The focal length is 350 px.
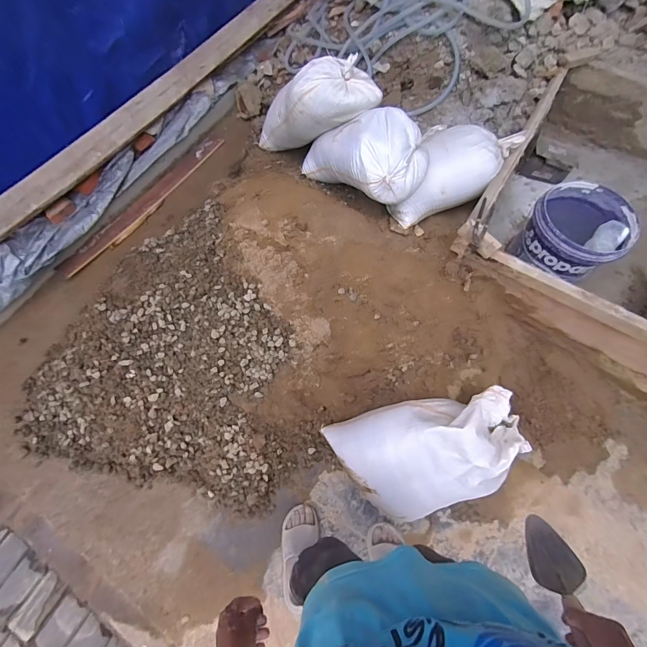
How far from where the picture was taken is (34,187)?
4.573 ft

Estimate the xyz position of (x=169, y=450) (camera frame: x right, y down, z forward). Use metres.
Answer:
(-0.529, 0.438, 1.191)

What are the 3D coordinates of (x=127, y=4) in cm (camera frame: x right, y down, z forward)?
(-76.2, -124.3, 134.8)

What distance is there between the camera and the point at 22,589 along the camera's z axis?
110.9 centimetres

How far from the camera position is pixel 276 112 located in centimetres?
138.4

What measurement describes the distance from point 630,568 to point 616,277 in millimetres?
1025

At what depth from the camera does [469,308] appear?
1.264 metres

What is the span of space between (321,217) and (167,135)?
99.7 cm

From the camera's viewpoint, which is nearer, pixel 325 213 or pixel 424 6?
pixel 325 213

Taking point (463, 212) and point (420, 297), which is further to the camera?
point (463, 212)

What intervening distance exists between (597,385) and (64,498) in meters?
1.919

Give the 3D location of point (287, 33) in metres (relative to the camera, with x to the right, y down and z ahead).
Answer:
(-0.194, -1.557, 1.859)

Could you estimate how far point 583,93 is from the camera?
1.554 meters

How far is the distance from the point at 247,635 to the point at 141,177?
70.05 inches

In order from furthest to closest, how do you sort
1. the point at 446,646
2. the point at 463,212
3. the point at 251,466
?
the point at 463,212 → the point at 251,466 → the point at 446,646

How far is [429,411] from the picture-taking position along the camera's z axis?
41.47 inches

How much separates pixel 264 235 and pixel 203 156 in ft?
3.021

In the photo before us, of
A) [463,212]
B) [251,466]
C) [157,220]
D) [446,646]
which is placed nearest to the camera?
[446,646]

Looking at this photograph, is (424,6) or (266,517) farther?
(424,6)

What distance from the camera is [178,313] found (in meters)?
1.157

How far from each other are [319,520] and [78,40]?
6.504 feet

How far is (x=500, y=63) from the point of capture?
4.730ft

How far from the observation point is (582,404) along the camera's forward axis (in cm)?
117.4
